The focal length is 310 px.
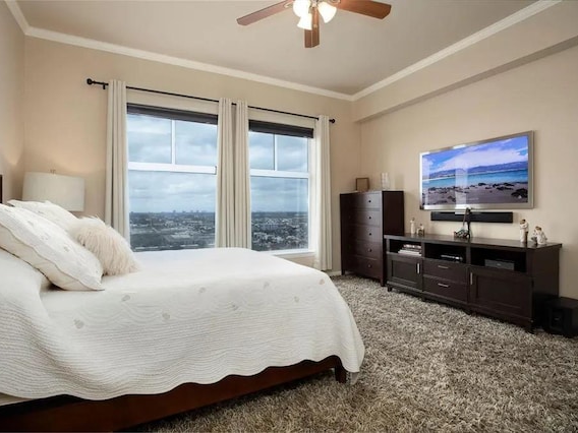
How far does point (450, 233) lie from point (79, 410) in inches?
155

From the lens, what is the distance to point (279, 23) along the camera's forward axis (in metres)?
3.01

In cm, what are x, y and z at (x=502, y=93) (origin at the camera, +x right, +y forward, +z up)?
(222, 333, 129)

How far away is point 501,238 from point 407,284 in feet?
3.50

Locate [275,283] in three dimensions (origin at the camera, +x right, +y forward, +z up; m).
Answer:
(-0.08, 1.66, -0.36)

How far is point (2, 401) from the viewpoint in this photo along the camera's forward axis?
105cm

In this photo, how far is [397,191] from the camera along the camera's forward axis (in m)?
4.31

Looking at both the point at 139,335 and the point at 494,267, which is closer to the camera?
the point at 139,335

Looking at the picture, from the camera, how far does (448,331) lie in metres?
2.61

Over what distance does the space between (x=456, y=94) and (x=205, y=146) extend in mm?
3109

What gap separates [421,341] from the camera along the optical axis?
7.93 feet

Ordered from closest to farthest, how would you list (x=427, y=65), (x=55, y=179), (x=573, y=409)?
(x=573, y=409), (x=55, y=179), (x=427, y=65)

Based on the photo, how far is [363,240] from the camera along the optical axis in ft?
14.6

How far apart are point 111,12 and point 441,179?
3.95m

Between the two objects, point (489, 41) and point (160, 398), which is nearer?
point (160, 398)

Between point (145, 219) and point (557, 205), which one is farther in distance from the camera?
point (145, 219)

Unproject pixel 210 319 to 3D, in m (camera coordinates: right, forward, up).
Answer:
(-0.37, 1.44, -0.48)

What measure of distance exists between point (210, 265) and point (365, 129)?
3897 mm

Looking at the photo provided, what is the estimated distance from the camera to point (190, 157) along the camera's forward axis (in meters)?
3.84

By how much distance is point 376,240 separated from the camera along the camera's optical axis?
167 inches

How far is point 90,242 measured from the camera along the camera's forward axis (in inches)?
63.7

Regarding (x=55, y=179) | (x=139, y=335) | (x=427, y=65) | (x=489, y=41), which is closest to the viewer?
(x=139, y=335)

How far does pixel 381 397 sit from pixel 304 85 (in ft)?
13.2
